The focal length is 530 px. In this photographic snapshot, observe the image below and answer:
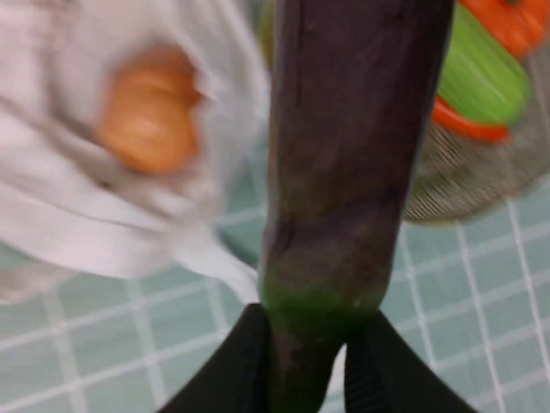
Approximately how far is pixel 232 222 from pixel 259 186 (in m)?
0.030

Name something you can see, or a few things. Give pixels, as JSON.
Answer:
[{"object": "eggplant", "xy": [347, 141]}]

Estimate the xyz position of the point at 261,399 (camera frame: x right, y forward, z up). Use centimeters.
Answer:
(-0.2, 9.3, -3.4)

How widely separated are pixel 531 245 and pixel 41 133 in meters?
0.349

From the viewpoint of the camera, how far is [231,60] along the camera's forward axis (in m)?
0.289

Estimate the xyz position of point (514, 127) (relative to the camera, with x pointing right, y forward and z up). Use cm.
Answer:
(17.3, 37.5, 5.7)

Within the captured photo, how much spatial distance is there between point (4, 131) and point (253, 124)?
0.429 feet

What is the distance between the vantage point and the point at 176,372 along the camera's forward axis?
1.123ft

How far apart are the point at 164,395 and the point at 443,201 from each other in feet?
0.731

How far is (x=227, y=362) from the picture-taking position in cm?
8.8

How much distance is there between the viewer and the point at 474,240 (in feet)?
1.281

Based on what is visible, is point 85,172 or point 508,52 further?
point 508,52

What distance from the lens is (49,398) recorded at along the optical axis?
0.326 m

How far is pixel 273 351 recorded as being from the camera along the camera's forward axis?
0.097m

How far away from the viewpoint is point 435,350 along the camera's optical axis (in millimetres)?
383

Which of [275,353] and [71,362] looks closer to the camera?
[275,353]

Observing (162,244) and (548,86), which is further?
(548,86)

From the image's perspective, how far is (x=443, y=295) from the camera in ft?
1.262
